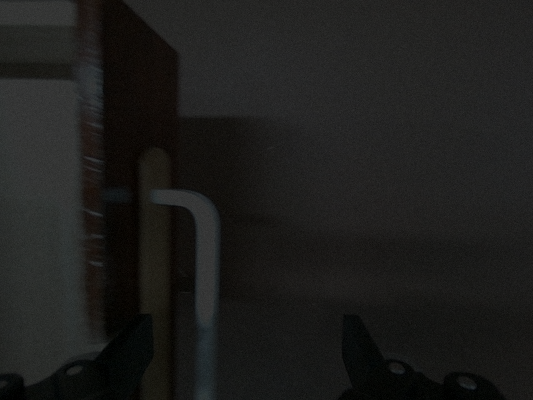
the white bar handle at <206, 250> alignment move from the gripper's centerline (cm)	2.0 left, 4.0 up
